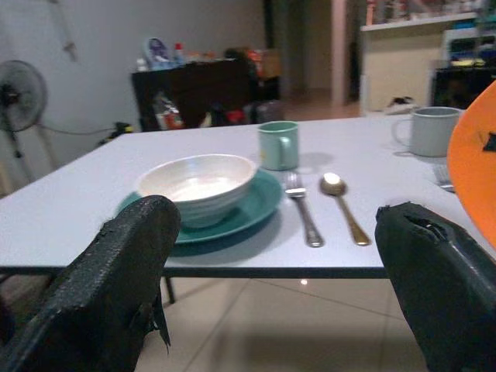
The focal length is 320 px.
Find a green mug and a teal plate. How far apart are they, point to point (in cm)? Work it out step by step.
Green mug: at (277, 136), depth ≈ 56.3 cm
Teal plate: at (257, 205), depth ≈ 43.4 cm
Offset in the image plane ≈ 12.3 cm
Depth offset = 56.3 - 43.4 = 12.9 cm
Total distance = sqrt(offset in the image plane^2 + depth offset^2) = sqrt(12.3^2 + 12.9^2) = 17.8 cm
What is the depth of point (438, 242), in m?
0.071
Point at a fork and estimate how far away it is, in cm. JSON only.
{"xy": [295, 190], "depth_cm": 50.3}
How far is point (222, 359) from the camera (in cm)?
100.4
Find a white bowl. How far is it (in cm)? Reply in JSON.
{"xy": [205, 185], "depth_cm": 46.0}
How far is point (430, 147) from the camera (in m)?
0.581
